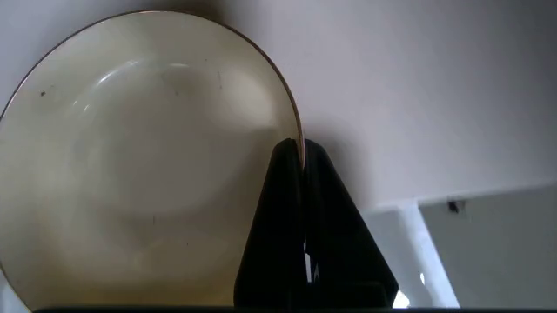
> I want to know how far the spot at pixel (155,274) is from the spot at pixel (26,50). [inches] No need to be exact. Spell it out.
Six inches.
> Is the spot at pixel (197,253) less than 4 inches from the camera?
Nope.
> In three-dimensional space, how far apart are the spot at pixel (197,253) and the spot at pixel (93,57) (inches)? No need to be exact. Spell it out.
Five inches.
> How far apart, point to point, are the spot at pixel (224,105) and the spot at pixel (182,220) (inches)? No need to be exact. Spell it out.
Three inches.
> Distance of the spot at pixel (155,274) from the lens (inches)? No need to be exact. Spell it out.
Six inches.
